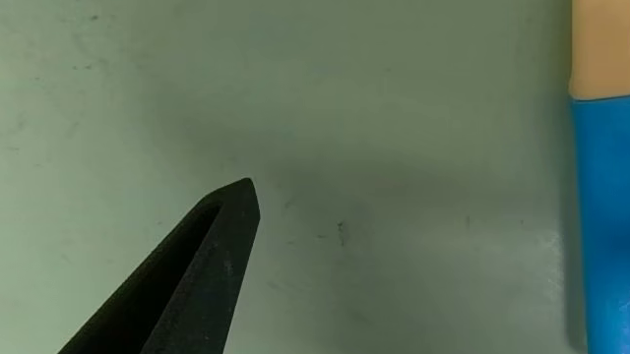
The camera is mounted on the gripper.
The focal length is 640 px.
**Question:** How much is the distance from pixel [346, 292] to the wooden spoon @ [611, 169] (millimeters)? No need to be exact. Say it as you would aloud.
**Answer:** seventy-two millimetres

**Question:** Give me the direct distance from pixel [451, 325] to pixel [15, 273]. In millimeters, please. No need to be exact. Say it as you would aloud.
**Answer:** one hundred twelve millimetres

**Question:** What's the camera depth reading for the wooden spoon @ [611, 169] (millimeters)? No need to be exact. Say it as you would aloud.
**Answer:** one hundred twenty millimetres

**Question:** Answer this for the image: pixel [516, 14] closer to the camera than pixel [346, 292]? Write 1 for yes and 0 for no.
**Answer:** 1

